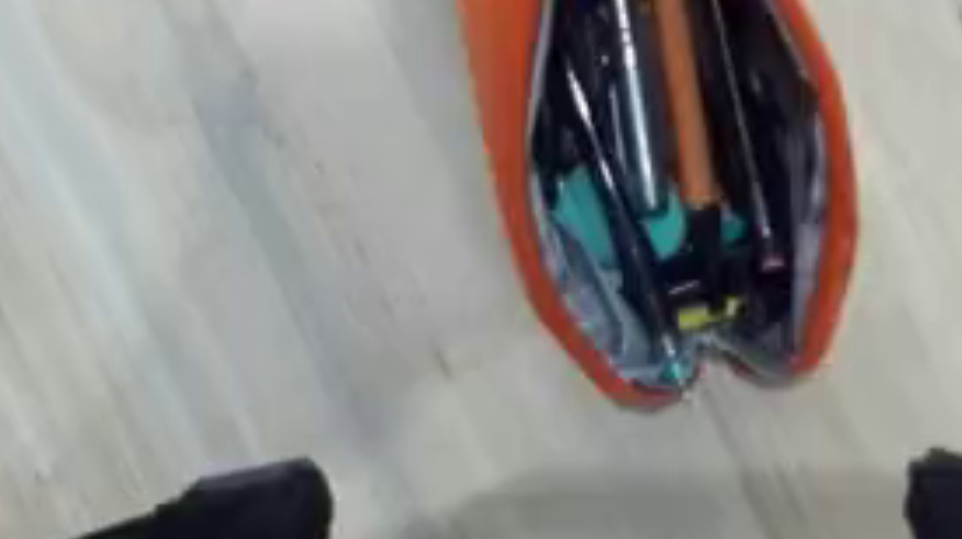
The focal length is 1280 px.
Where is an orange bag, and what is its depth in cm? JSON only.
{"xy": [659, 99], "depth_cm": 39.9}
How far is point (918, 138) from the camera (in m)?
0.436
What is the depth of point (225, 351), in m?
0.433
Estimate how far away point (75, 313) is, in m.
0.432
